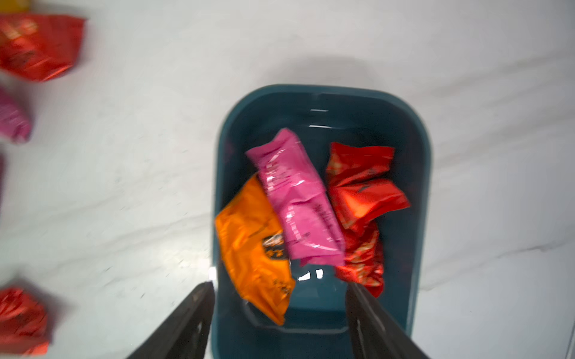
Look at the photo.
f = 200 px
Question: Could you work out how the orange tea bag at (x=248, y=227) must move to reach the pink tea bag at (x=288, y=175), in terms of the camera's left/right, up/down and forward/back? Give it in m. Positive means right and down and forward. Return JSON.
Answer: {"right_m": 0.030, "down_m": -0.036, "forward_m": 0.012}

Question: If the gripper fingers can only open to 0.1 m, is the pink tea bag at (x=288, y=175) narrow enough to fit between them? Return JSON.
Answer: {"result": true}

Question: In the robot's view, is the orange tea bag at (x=248, y=227) wider than 0.08 m? Return JSON.
Answer: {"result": false}

